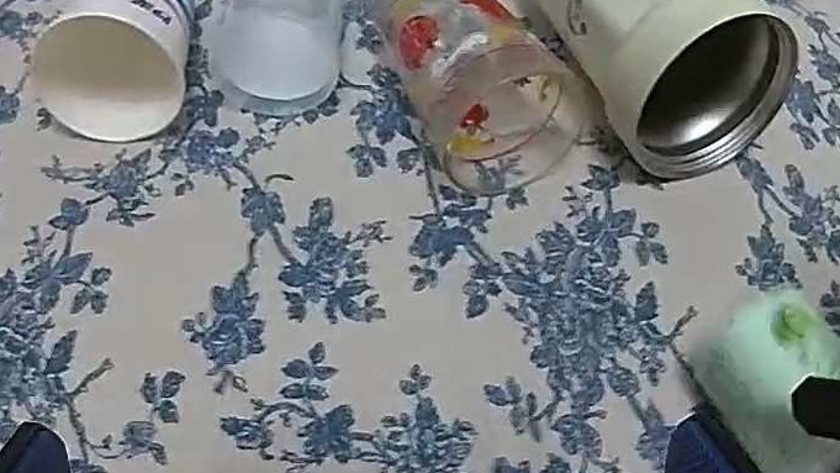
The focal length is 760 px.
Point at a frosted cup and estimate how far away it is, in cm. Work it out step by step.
Location: (283, 24)
Edge pixels: (212, 15), (343, 20)
Apparent size = √((343 - 212)² + (20 - 15)²) = 131 px
True size ≈ 6.0 cm
Distance from the camera = focal length × true size / apparent size = 760 × 6.0 / 131 = 34.8 cm
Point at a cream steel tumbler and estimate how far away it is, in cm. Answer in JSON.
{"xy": [662, 42], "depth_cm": 27.7}
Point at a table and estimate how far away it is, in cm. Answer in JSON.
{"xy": [249, 264], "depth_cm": 30.1}
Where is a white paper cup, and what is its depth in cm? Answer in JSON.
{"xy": [120, 48], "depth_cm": 30.8}
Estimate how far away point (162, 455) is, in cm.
25.0
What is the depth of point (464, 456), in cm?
25.4
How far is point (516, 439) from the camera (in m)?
0.258
